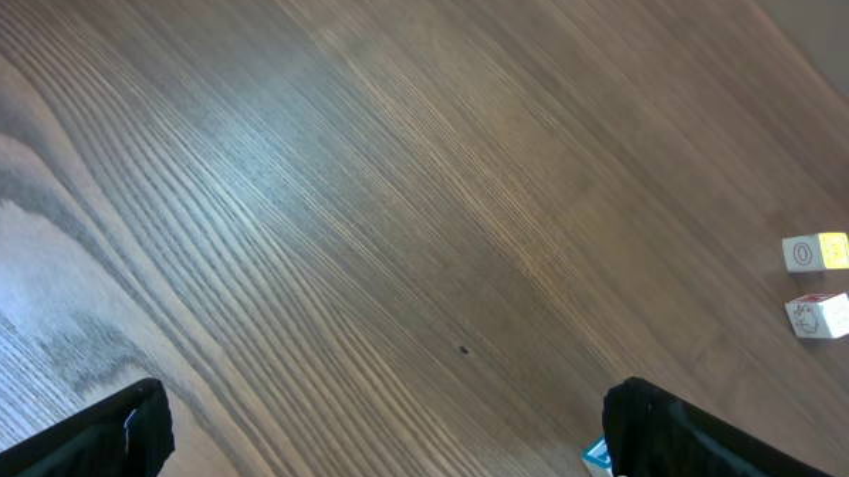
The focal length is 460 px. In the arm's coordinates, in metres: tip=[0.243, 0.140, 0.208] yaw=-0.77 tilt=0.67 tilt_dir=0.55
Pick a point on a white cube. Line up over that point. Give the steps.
White cube: pixel (818, 310)
Where the gripper would land: (327, 351)
Offset right in the picture ≈ 0.389 m
Offset up in the picture ≈ 0.034 m
Picture right, in the arm's axes = (cos(yaw), sin(yaw)) = (cos(-0.77), sin(-0.77)) = (0.718, -0.696)
Picture up, in the arm's axes = (-sin(yaw), cos(yaw)) = (0.696, 0.718)
Move = offset right × picture right + offset up × picture up = 0.389 × (0.718, -0.696) + 0.034 × (0.696, 0.718) = (0.303, -0.246) m
New position = tip + move = (0.243, 0.140) + (0.303, -0.246) = (0.546, -0.106) m
Length of the move = √(0.303² + (-0.246)²) = 0.390 m
Lined up already (within 0.02 m)? 0.390 ≥ 0.02, so no
